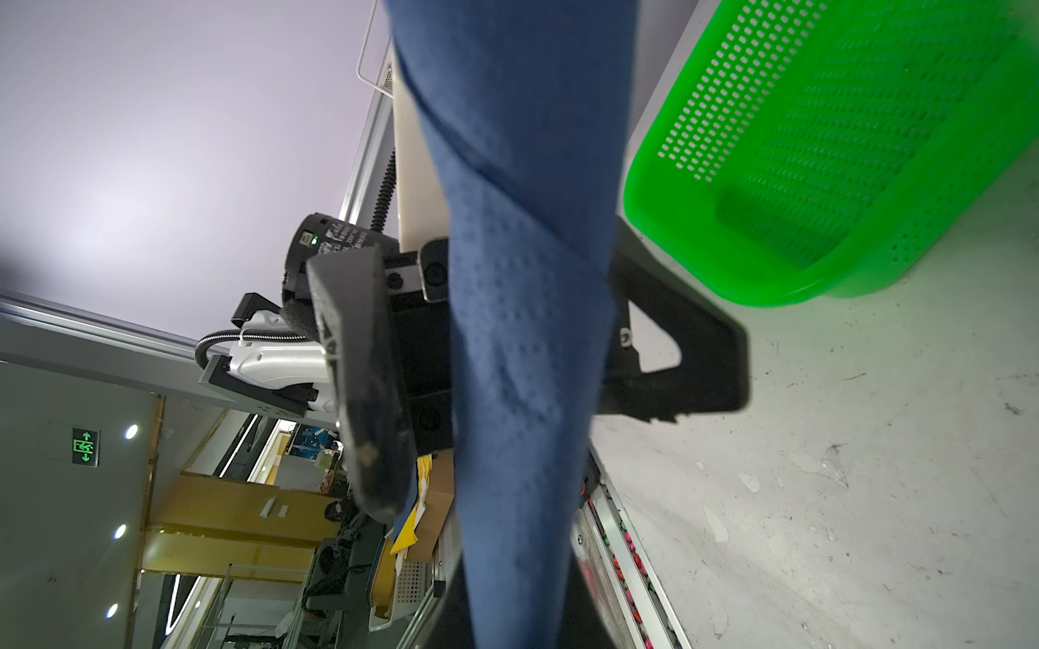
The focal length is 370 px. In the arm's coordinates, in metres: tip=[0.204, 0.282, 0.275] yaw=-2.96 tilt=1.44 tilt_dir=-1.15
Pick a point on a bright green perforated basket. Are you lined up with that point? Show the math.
Bright green perforated basket: pixel (846, 116)
Where the gripper would land if lowered straight down: (965, 620)
Offset right in the image: about 0.147 m, after correcting for the viewing angle (in raw pixels, the point is left of the landing spot)
Offset up in the image: about 0.293 m
Image right, in the arm's axes = (cos(yaw), sin(yaw)) = (cos(-2.96), sin(-2.96)) = (-0.984, -0.181)
Image up, in the arm's axes = (-sin(yaw), cos(yaw)) = (0.181, -0.984)
Move = offset right * image right + offset up * image up = 0.147 * (-0.984, -0.181) + 0.293 * (0.181, -0.984) = (-0.092, -0.315) m
Target = tip + move = (0.204, 0.282) + (-0.092, -0.315) = (0.112, -0.033) m
Distance to move = sqrt((-0.092)^2 + (-0.315)^2) = 0.328 m
Lined up (within 0.02 m)? 0.328 >= 0.02, so no
